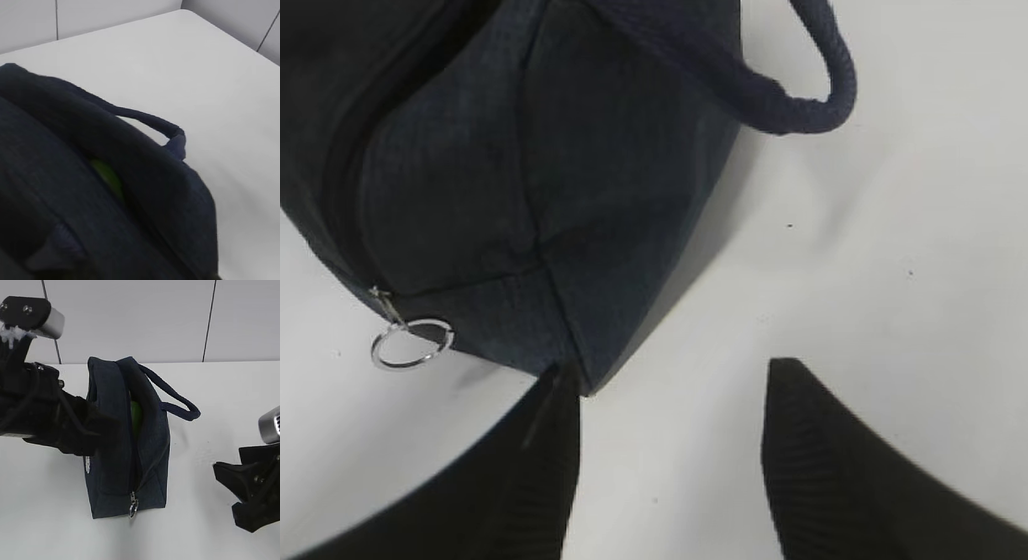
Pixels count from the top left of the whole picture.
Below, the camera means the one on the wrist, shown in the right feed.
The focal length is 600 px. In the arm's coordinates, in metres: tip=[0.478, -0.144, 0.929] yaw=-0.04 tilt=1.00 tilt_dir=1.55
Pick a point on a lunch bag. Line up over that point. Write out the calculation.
Lunch bag: pixel (586, 160)
Where the gripper would land: (677, 538)
Error right in the image ≈ -0.027 m
Error up in the image ≈ 0.092 m
Image right, in the arm's axes = (cos(yaw), sin(yaw)) = (cos(-0.04), sin(-0.04)) = (0.999, -0.040)
Image up, in the arm's axes = (-sin(yaw), cos(yaw)) = (0.040, 0.999)
Move = error right × image right + error up × image up = -0.027 × (0.999, -0.040) + 0.092 × (0.040, 0.999) = (-0.023, 0.093) m
New position = tip + move = (0.478, -0.144) + (-0.023, 0.093) = (0.455, -0.051) m
Length of the move = √((-0.023)² + 0.093²) = 0.096 m
Lined up before the move (within 0.02 m)? 0.096 ≥ 0.02, so no
